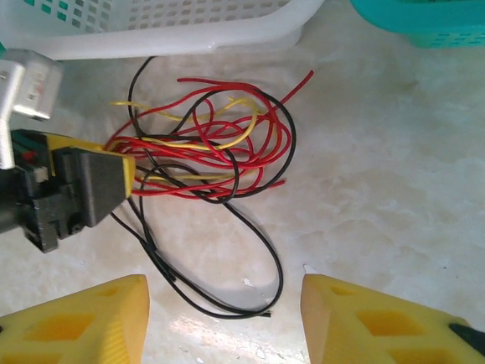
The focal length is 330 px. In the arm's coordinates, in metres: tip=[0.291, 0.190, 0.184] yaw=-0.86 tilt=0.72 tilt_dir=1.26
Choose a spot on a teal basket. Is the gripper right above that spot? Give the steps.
Teal basket: at (439, 22)
Spot straight below the gripper: (317, 242)
Offset right in the picture ≈ 0.072 m
Offset up in the picture ≈ 0.103 m
Picture right, in the arm's axes = (cos(yaw), sin(yaw)) = (cos(-0.86), sin(-0.86)) = (0.652, -0.758)
Picture up, in the arm's axes = (-sin(yaw), cos(yaw)) = (0.758, 0.652)
Move = offset right × picture right + offset up × picture up = 0.072 × (0.652, -0.758) + 0.103 × (0.758, 0.652) = (0.125, 0.013) m
New position = tip + move = (0.291, 0.190) + (0.125, 0.013) = (0.416, 0.203) m
Length of the move = √(0.125² + 0.013²) = 0.126 m
Lined up (within 0.02 m)? 0.126 ≥ 0.02, so no
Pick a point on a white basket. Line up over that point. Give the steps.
White basket: at (61, 9)
Spot straight below the gripper: (317, 242)
Offset right in the picture ≈ -0.205 m
Offset up in the picture ≈ 0.206 m
Picture right, in the arm's axes = (cos(yaw), sin(yaw)) = (cos(-0.86), sin(-0.86)) = (0.652, -0.758)
Picture up, in the arm's axes = (-sin(yaw), cos(yaw)) = (0.758, 0.652)
Move = offset right × picture right + offset up × picture up = -0.205 × (0.652, -0.758) + 0.206 × (0.758, 0.652) = (0.022, 0.290) m
New position = tip + move = (0.291, 0.190) + (0.022, 0.290) = (0.313, 0.480) m
Length of the move = √(0.022² + 0.290²) = 0.291 m
Lined up already (within 0.02 m)? 0.291 ≥ 0.02, so no
